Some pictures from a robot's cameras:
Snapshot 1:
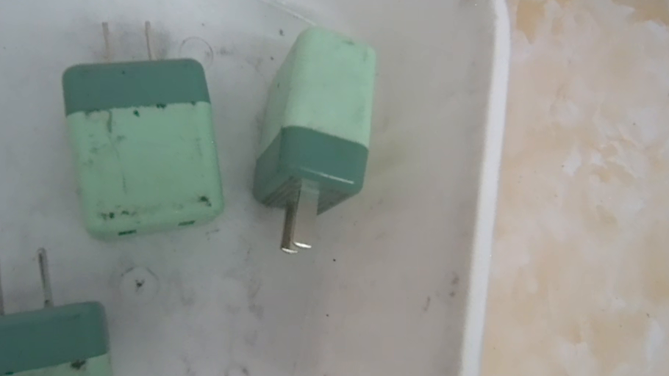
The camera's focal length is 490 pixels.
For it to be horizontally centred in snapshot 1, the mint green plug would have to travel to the right.
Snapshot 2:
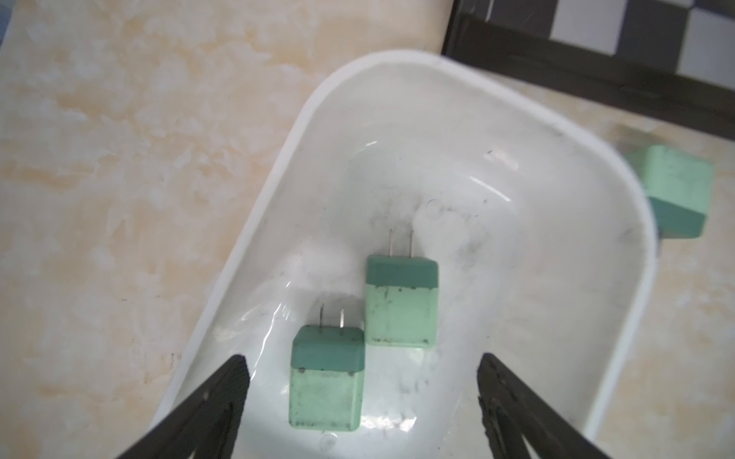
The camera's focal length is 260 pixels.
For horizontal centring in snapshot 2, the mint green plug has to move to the left.
